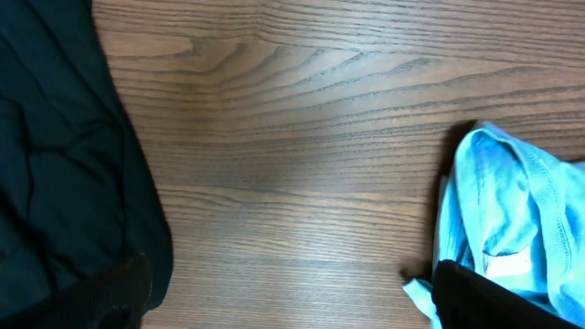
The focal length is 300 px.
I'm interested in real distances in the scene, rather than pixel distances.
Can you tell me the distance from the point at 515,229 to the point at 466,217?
0.138ft

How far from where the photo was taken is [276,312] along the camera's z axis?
1.012ft

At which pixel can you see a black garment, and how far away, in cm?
[55,137], 23.9 cm

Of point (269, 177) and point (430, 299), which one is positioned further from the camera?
point (430, 299)

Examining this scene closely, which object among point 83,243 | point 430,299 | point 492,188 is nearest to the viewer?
point 492,188

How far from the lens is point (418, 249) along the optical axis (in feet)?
0.945

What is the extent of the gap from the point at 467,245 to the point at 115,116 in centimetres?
31.7

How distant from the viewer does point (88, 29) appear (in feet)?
0.714

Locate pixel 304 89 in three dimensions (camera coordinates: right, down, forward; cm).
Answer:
(0.9, -6.2, 24.0)

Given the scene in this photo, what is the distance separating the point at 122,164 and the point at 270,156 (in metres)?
0.124

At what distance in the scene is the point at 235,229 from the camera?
278 mm

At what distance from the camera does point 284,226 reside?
27.8cm

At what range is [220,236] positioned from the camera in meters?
0.280

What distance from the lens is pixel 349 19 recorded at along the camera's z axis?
22.5cm

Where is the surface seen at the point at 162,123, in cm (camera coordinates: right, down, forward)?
(-11.0, -3.5, 24.7)

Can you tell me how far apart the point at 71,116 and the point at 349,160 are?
23.0 centimetres

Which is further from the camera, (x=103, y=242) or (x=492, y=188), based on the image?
(x=103, y=242)

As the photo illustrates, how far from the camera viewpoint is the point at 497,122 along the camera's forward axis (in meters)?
0.251
